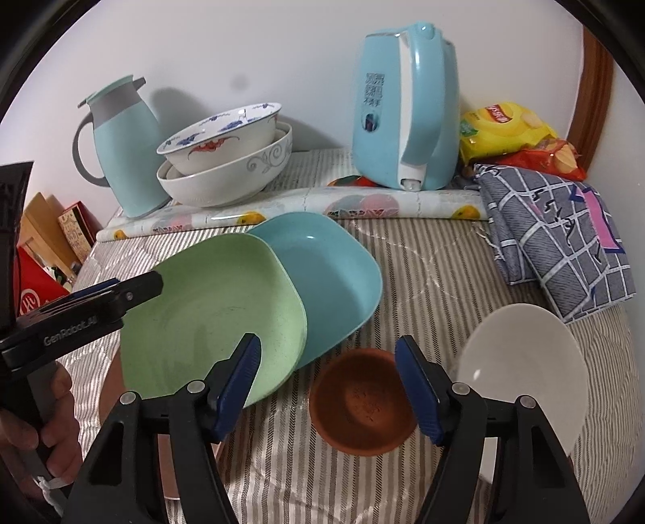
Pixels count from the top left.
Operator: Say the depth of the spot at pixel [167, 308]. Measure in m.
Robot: About 0.180 meters from the camera.
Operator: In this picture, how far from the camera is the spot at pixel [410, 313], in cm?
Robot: That's 20.1 centimeters.
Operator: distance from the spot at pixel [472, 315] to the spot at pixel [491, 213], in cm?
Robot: Looks like 11.4 centimeters.
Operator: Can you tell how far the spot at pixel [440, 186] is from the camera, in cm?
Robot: Close to 27.4 centimeters.
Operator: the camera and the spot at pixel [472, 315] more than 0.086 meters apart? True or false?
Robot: True.
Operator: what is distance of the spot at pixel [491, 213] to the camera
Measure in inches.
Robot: Roughly 8.6 inches from the viewpoint.
